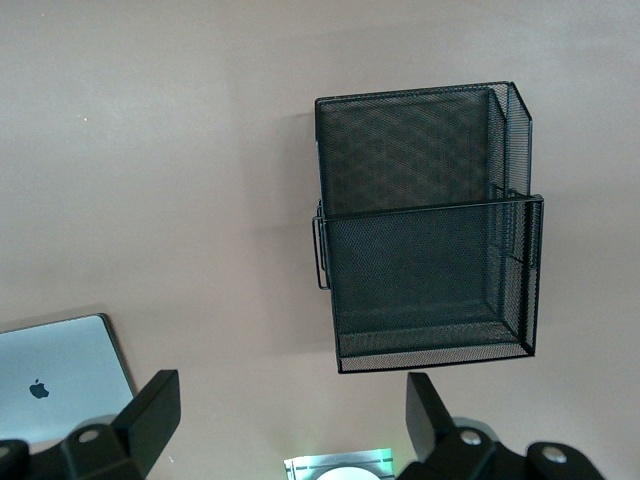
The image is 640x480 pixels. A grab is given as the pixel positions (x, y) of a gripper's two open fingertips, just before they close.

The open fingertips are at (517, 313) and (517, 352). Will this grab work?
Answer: No

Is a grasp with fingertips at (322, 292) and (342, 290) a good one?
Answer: Yes

